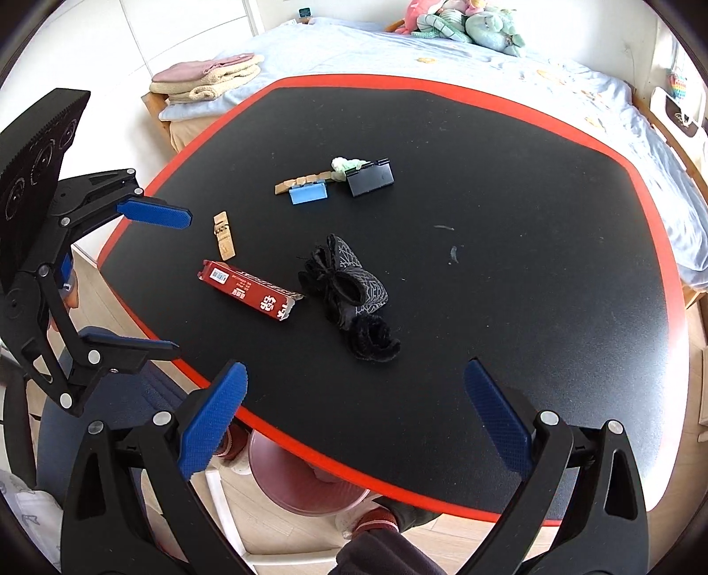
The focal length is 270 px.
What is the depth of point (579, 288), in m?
0.160
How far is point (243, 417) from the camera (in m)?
0.150
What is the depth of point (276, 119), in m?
0.328
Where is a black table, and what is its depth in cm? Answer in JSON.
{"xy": [508, 177], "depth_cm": 22.2}
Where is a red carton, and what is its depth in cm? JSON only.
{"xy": [249, 289], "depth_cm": 17.7}
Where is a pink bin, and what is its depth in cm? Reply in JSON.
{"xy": [305, 482], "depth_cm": 43.4}
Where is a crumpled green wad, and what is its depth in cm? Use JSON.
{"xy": [347, 166], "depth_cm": 22.1}
